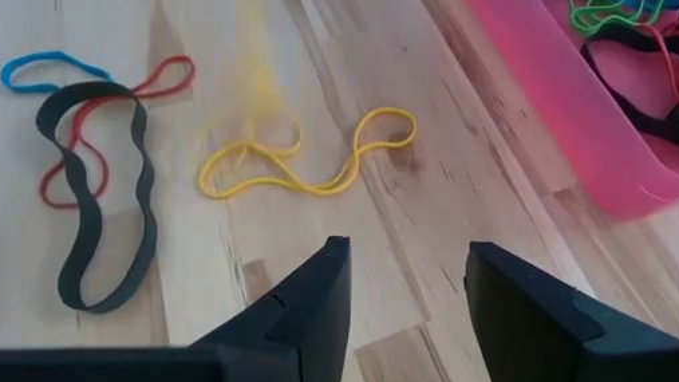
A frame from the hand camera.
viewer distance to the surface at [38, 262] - 10.0 inches
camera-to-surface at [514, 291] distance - 2.9 inches
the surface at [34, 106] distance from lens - 11.9 inches
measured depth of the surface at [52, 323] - 9.4 inches
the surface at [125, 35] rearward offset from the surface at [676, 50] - 1.8 inches
